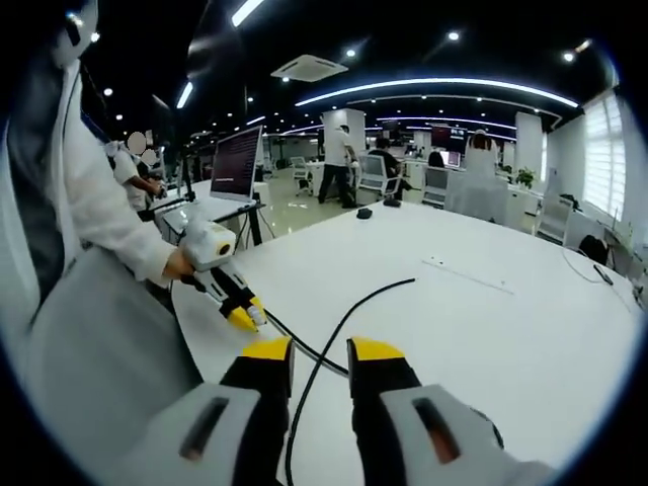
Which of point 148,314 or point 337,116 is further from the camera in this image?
point 337,116

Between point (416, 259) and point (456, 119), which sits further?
point (456, 119)

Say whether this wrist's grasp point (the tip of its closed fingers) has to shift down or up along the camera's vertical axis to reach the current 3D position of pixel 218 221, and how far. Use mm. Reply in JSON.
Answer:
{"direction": "up", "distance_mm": 126}

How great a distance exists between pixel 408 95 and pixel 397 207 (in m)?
5.02

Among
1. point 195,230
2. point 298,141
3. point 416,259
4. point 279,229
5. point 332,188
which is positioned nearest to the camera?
point 195,230

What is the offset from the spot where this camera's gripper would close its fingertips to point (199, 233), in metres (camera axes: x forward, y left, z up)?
(0.149, 0.184, 0.078)

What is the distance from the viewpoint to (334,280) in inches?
19.63

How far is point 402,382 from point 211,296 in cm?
29.6

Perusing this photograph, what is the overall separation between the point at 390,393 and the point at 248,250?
665 millimetres

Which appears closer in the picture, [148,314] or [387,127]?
[148,314]

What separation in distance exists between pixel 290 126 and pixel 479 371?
6.29 m

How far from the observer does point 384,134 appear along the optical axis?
10.851 ft

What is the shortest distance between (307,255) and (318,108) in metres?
6.10

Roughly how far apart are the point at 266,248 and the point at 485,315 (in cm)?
64.1

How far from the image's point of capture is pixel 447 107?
14.051 ft

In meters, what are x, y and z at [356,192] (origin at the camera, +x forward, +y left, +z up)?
(3.803, -0.613, 0.943)

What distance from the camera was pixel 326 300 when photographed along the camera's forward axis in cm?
43.3

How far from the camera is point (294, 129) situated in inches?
210.94

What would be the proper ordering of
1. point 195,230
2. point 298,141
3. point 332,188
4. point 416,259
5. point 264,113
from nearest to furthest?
point 195,230 → point 416,259 → point 332,188 → point 264,113 → point 298,141

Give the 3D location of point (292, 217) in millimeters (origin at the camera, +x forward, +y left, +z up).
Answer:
(3555, 528, 457)

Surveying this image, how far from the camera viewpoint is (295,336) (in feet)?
1.11

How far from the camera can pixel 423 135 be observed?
4955 millimetres

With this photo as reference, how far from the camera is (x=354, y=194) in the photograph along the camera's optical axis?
390.7 cm

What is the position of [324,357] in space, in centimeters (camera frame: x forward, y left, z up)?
(29.3, -0.2, -17.4)

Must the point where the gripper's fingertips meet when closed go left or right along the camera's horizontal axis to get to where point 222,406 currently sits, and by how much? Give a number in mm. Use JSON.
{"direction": "left", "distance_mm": 37}

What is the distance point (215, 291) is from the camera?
29.3 cm

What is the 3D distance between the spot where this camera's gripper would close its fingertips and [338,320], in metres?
0.27
